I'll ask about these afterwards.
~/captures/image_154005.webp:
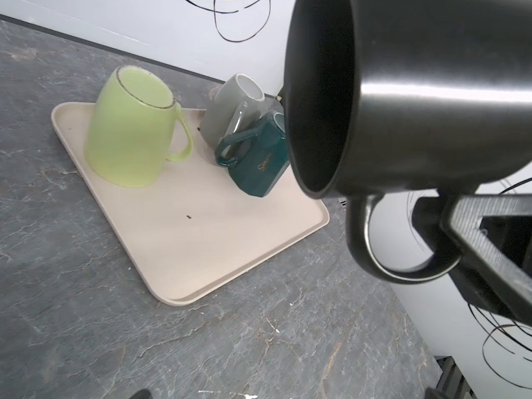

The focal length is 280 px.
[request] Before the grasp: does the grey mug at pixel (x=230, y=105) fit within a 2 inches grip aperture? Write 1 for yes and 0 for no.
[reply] 0
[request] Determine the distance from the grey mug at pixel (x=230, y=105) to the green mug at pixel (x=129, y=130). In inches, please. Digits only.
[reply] 6.8
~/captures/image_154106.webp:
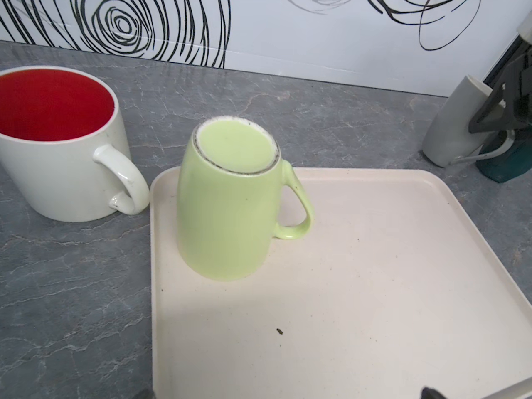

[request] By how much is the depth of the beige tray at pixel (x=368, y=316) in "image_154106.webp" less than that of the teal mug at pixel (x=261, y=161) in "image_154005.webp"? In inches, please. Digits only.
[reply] 6.4
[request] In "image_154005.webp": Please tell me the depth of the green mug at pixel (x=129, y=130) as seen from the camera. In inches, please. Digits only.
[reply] 11.2
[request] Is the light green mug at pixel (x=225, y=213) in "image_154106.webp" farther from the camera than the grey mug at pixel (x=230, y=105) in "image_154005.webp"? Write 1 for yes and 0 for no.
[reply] 0
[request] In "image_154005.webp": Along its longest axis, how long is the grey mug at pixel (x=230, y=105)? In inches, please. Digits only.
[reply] 4.7
